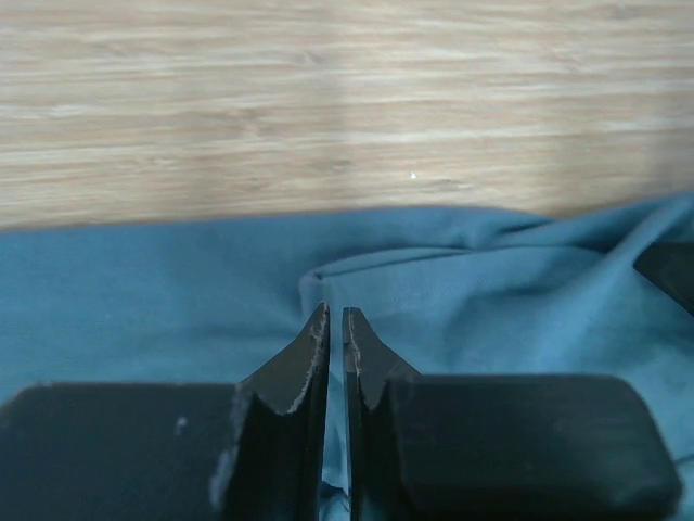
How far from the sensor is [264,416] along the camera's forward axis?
0.040 m

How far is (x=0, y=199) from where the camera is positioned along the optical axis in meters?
0.163

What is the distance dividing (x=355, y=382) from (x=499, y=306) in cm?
12.0

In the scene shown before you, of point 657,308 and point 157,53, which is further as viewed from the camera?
point 657,308

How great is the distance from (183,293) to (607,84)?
0.213 metres

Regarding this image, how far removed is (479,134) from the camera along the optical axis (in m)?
0.189

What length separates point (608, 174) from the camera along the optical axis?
0.660ft

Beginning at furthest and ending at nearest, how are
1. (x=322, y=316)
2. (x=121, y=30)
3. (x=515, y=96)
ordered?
(x=515, y=96)
(x=121, y=30)
(x=322, y=316)

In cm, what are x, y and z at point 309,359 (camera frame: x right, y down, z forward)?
(-0.9, 2.2, 9.5)

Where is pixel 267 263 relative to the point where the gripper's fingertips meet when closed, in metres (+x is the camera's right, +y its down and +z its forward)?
(-0.031, -0.018, 0.030)

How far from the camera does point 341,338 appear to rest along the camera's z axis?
0.578 feet

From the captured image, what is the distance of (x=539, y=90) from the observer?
0.191 meters

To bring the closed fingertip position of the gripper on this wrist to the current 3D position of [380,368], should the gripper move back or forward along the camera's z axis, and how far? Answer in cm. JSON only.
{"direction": "back", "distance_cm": 5.9}

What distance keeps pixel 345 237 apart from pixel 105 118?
10.6cm

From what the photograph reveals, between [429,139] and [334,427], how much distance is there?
0.130m

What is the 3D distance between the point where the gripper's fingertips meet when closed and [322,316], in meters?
0.016

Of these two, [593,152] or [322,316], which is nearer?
[322,316]

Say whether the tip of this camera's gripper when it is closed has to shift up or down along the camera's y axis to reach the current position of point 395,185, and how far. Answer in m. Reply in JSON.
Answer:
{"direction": "up", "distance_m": 0.052}

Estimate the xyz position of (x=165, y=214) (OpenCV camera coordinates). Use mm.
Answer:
(-75, -20, 173)

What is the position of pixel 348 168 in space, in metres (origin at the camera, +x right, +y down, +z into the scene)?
(0.000, -0.040, 0.182)

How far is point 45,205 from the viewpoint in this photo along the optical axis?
0.166 m

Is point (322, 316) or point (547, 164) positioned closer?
point (322, 316)

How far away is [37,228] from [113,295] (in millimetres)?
39

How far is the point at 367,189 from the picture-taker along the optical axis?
18.4 centimetres

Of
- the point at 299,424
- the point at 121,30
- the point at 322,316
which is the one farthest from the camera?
the point at 121,30

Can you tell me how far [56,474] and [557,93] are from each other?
0.724 feet

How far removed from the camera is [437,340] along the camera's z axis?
183 millimetres
